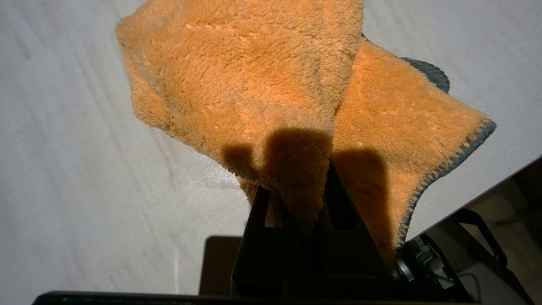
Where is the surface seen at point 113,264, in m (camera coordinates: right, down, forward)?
(-0.092, 0.063, 0.157)

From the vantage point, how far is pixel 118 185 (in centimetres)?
16.0

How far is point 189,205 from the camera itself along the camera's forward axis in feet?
0.517

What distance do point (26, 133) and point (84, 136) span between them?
0.037 meters

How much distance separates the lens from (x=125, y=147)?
6.35 inches

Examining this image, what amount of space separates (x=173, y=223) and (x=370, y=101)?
4.88 inches

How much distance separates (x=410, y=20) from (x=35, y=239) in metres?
0.254

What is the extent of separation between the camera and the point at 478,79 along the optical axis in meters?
0.156

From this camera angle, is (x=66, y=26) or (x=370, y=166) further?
(x=66, y=26)

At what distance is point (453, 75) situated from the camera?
157 millimetres

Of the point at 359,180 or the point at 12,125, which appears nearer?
the point at 359,180

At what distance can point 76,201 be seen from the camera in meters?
0.160

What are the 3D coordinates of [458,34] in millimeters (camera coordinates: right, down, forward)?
(108, -70, 158)

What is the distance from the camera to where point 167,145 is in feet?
0.527

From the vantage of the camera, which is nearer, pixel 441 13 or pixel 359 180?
pixel 359 180

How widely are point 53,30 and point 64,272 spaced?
14.6cm

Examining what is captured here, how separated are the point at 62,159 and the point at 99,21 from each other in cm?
8.7

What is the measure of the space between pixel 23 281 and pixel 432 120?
23.4 centimetres

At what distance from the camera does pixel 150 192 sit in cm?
15.9

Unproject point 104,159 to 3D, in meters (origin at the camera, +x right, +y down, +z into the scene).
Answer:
(-0.099, 0.002, 0.161)

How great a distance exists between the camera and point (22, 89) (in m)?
0.166
